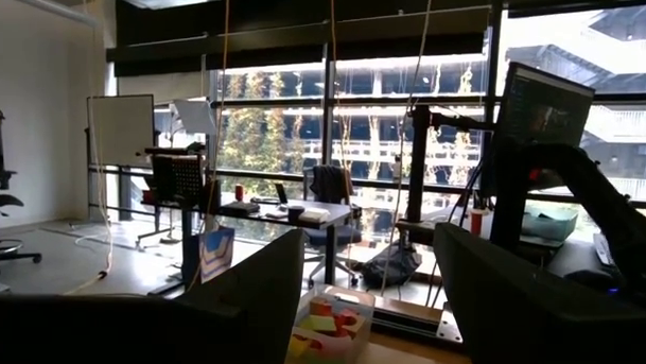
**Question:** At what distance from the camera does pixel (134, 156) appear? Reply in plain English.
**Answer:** I'd say 3.59 m.

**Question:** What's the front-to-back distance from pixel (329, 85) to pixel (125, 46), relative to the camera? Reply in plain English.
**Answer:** Roughly 0.87 m farther from the camera.

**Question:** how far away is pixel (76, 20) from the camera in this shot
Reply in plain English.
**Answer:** The camera is 4.37 m from pixel (76, 20).

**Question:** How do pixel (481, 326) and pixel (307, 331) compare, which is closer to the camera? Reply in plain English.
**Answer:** Pixel (481, 326).

